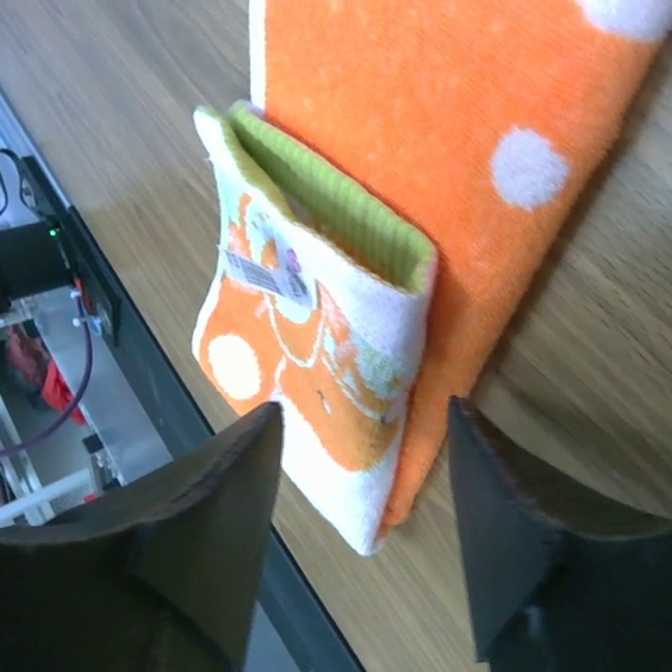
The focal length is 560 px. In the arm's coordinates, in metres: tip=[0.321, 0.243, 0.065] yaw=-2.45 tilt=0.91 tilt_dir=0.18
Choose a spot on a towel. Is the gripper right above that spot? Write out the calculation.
Towel: pixel (314, 315)
Going straight down, the gripper lands at: (387, 400)
Gap right in the picture ≈ -0.043 m
Gap up in the picture ≈ 0.009 m
Picture right, in the arm's axes = (cos(yaw), sin(yaw)) = (cos(-2.45), sin(-2.45)) = (-0.770, -0.638)
Picture up, in the arm's axes = (-sin(yaw), cos(yaw)) = (0.638, -0.770)
Move = gap right × picture right + gap up × picture up = -0.043 × (-0.770, -0.638) + 0.009 × (0.638, -0.770) = (0.039, 0.021) m
New position = tip + move = (0.321, 0.243) + (0.039, 0.021) = (0.360, 0.264) m
Distance to move = √(0.039² + 0.021²) = 0.044 m
Lined up (within 0.02 m)? 0.044 ≥ 0.02, so no
